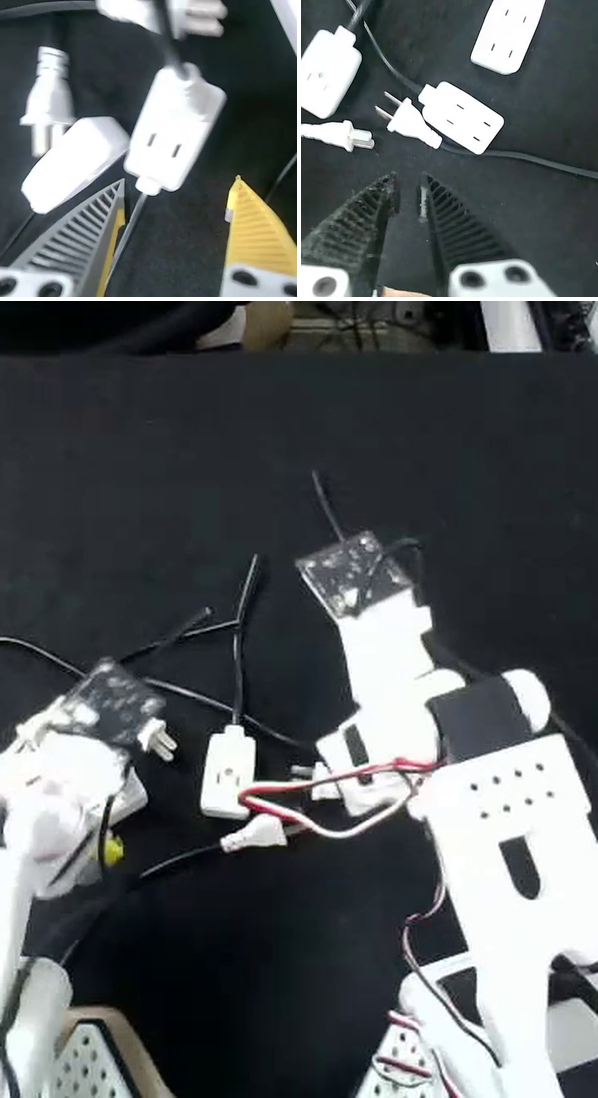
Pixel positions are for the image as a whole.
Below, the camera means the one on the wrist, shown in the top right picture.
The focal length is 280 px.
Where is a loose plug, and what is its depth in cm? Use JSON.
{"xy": [409, 123], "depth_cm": 19.3}
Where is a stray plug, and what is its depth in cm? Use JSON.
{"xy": [337, 133], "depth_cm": 19.6}
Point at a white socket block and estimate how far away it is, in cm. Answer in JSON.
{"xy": [463, 117], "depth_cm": 18.5}
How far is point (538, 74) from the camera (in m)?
0.20
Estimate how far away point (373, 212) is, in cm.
10.4
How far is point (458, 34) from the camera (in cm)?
19.1
